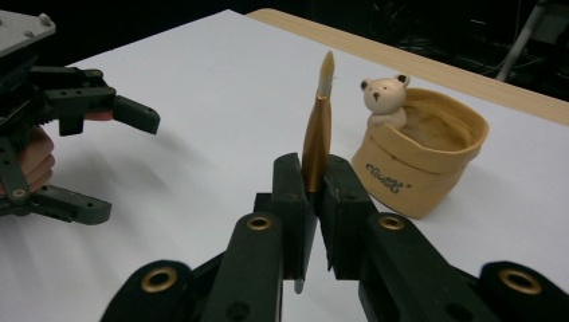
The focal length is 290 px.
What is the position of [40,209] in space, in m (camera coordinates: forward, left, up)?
(0.177, 0.149, -0.030)

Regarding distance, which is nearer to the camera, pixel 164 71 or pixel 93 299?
pixel 93 299

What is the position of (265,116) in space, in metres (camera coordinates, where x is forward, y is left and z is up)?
(0.343, 0.022, 0.052)

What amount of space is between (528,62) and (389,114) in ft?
5.769

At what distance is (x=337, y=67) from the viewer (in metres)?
0.412

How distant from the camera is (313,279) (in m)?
0.206

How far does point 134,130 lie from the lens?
33.6 centimetres

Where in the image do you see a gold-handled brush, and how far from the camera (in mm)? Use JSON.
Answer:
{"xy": [317, 134], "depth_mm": 86}

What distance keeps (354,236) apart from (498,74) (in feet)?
6.097

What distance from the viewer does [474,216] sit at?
234 mm

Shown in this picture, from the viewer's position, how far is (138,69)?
440 mm

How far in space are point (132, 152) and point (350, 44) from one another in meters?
0.388

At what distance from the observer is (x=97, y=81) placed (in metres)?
0.253

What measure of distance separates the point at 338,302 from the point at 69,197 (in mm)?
186

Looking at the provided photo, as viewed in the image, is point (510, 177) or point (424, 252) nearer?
point (424, 252)

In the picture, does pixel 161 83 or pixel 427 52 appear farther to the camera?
pixel 427 52

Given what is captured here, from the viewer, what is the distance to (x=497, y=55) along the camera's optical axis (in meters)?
1.650

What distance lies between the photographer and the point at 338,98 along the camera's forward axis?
36.0cm
